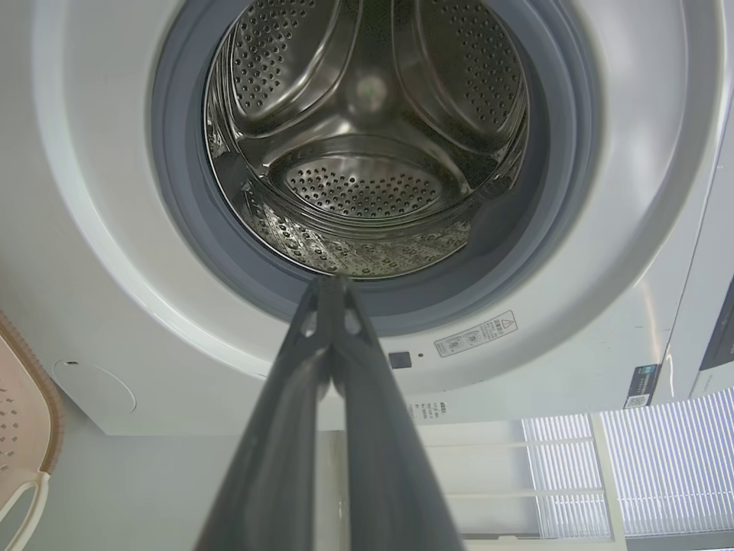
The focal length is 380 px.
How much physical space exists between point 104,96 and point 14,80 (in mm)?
61

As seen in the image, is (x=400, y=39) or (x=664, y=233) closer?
(x=664, y=233)

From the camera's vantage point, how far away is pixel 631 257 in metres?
0.322

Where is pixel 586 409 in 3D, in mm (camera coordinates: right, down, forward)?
(232, 142, 421)

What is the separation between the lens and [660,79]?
25.4 centimetres

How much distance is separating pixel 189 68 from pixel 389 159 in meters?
0.459

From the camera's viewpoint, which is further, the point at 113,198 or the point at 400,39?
the point at 400,39

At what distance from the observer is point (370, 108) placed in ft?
2.056

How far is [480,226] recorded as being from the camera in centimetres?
39.2

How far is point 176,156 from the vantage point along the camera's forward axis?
0.300 meters

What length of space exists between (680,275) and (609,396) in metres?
0.150

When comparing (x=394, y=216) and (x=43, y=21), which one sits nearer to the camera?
(x=43, y=21)

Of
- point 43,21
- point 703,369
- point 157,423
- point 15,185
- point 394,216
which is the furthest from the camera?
point 394,216

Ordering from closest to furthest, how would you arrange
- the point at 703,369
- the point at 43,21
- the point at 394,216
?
the point at 43,21 < the point at 703,369 < the point at 394,216

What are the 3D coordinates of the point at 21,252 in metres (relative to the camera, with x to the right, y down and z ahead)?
(-0.340, -0.022, 0.340)

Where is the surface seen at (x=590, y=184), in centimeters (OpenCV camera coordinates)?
(17.1, -6.9, 30.0)

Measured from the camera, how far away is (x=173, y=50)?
0.832ft

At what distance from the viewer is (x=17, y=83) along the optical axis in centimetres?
24.9

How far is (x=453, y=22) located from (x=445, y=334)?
449 millimetres

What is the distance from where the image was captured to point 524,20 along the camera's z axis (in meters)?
0.239

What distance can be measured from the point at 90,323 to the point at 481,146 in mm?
616

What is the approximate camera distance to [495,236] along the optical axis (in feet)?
1.194

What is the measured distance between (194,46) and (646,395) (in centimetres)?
52.1
